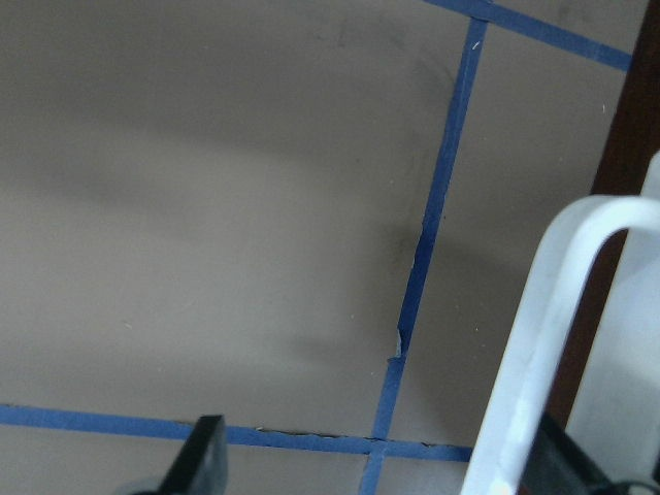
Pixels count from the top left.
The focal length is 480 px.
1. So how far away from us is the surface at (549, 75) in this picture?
About 26 centimetres.
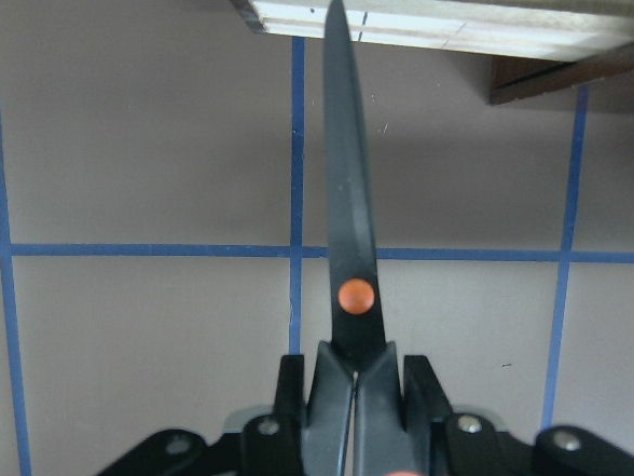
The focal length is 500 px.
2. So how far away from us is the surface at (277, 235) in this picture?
About 42 centimetres.
